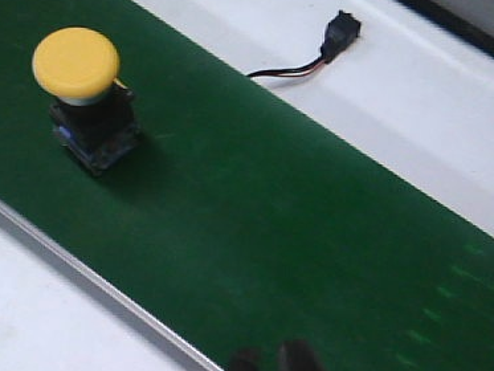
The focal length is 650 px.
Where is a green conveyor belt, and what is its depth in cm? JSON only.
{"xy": [247, 224], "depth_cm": 34.7}
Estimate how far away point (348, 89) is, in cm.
47.3
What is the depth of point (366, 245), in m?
0.347
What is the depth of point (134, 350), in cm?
38.5
